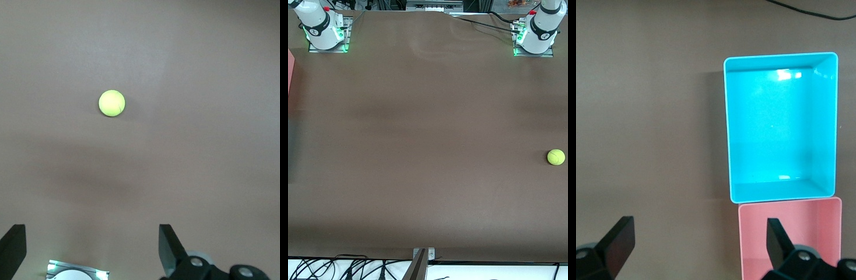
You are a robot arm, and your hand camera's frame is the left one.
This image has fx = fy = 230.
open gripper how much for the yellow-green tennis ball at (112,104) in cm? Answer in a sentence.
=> The estimated width of the yellow-green tennis ball at (112,104) is 6.7cm.
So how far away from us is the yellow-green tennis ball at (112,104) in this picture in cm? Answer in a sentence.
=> From the viewpoint of this photo, the yellow-green tennis ball at (112,104) is 55.7cm away.
